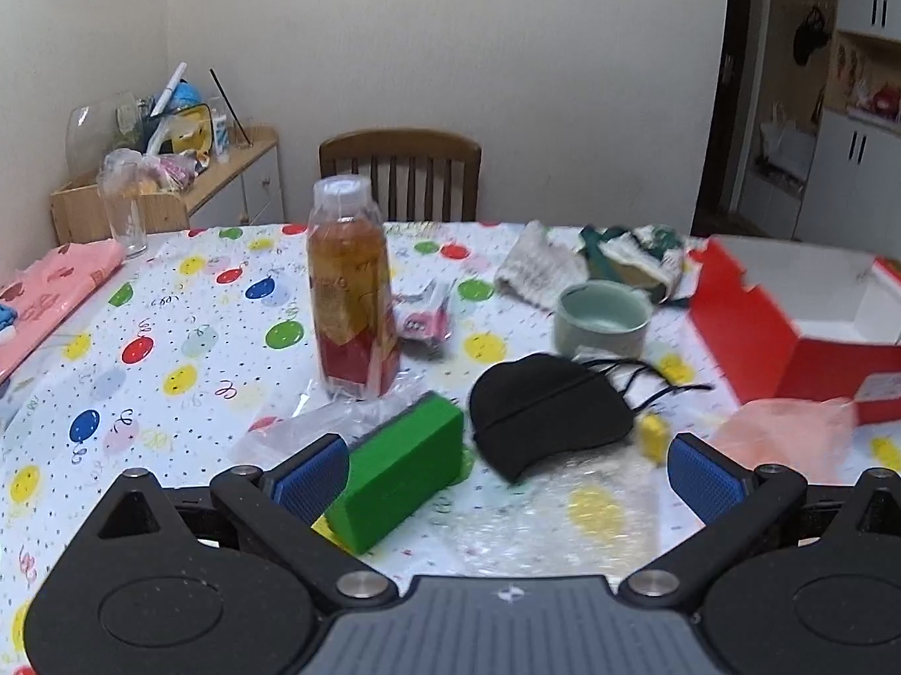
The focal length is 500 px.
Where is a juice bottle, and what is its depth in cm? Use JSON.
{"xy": [351, 303], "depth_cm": 36.5}
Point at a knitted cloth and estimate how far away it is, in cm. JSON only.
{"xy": [530, 268], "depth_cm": 58.4}
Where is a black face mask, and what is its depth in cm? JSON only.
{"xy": [547, 411], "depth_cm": 37.5}
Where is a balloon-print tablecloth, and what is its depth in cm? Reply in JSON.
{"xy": [148, 335], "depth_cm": 46.5}
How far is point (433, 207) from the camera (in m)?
1.36
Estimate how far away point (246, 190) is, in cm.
101.3
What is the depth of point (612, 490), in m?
0.35
